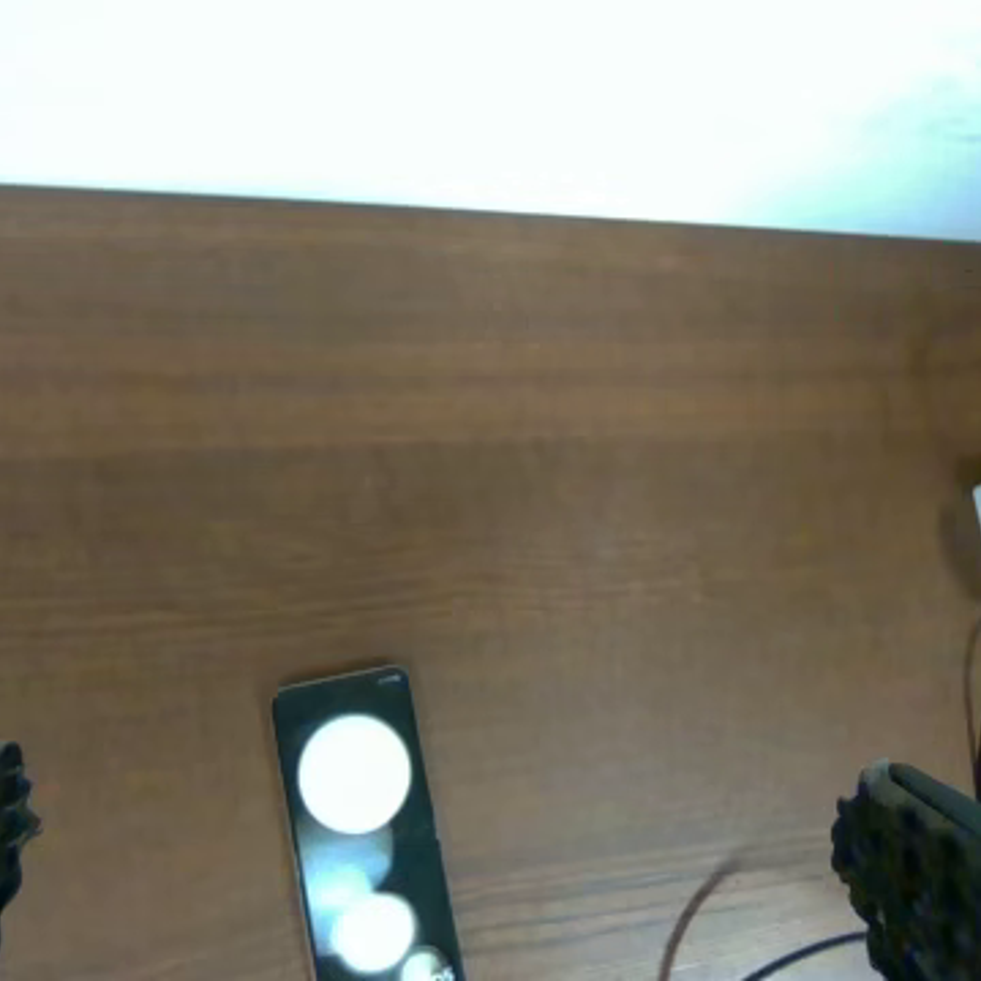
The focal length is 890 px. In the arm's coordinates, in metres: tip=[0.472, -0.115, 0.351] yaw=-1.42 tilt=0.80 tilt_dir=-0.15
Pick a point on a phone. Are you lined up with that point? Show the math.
Phone: at (371, 873)
Where the gripper would land if lowered straight down: (229, 772)
Gap right in the picture ≈ 0.071 m
Gap up in the picture ≈ -0.046 m
Picture right, in the arm's axes = (cos(yaw), sin(yaw)) = (cos(-1.42), sin(-1.42)) = (0.150, -0.989)
Picture up, in the arm's axes = (-sin(yaw), cos(yaw)) = (0.989, 0.150)
Move = gap right × picture right + gap up × picture up = 0.071 × (0.150, -0.989) + (-0.046) × (0.989, 0.150) = (-0.035, -0.077) m
Goal = tip + move = (0.472, -0.115) + (-0.035, -0.077) = (0.437, -0.192) m
Distance to move = √((-0.035)² + (-0.077)²) = 0.085 m
Lined up (within 0.02 m)? 0.085 ≥ 0.02, so no
